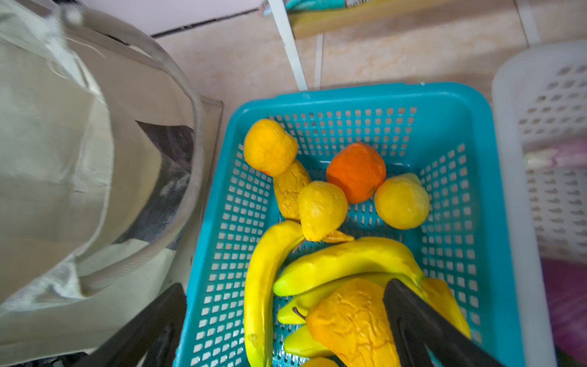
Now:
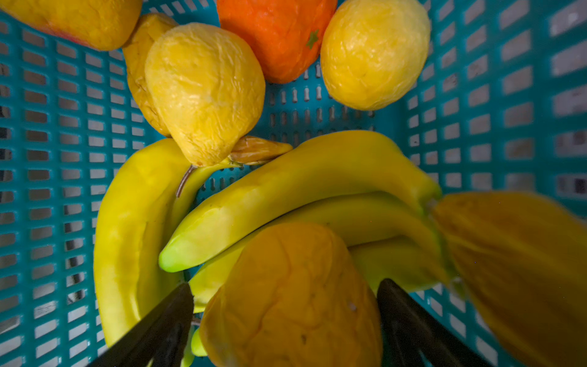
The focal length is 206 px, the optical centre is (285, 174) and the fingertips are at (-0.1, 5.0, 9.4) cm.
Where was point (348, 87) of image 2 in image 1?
[388, 217]
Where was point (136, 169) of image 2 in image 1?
[275, 234]
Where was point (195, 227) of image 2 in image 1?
[297, 272]
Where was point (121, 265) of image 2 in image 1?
[260, 283]
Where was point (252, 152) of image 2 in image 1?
[334, 237]
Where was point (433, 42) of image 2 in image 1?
[431, 205]
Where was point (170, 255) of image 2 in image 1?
[280, 285]
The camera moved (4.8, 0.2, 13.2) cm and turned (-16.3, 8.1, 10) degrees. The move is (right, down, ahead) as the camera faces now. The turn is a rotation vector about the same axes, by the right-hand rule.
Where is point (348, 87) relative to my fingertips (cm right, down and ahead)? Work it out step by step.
In image 1: (388, 217)
Lens distortion: small, but non-square pixels can throw off triangulation
Estimated depth ≈ 11.0 cm
Right of the camera ≈ 3.4 cm
Down from the camera ≈ -4.3 cm
From the fingertips = (right, down, depth) - fingertips = (3.4, -4.3, 11.0) - (-0.1, 5.0, 9.4) = (3.5, -9.3, 1.6) cm
Would the fingertips close on that exact spot? no
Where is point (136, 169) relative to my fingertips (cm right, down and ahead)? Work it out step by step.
In image 1: (275, 234)
Lens distortion: small
Corrected for the turn = (275, 234) rotated by (16.3, -8.1, -10) degrees = (252, 178)
Disparity in x = 252 - 136 = 116 px
Pixels from centre = 252 - 285 = -33 px
Depth = (focal length * move right - pixels from centre * move ahead) / disparity = (206 * 4.8 - (-33) * 13.2) / 116 = (988.8 - (-435.6)) / 116 = 1424.4 / 116 = 12.3 cm
Right of the camera = (x - centre x) * depth / focal length = (136 - 285) * 12.3 / 206 = -8.9 cm
Down from the camera = (y - centre y) * depth / focal length = (169 - 174) * 12.3 / 206 = -0.3 cm
From the fingertips = (right, down, depth) - fingertips = (-8.9, -0.3, 12.3) - (-0.1, 5.0, 9.4) = (-8.8, -5.3, 2.9) cm
Would the fingertips close on that exact spot? no
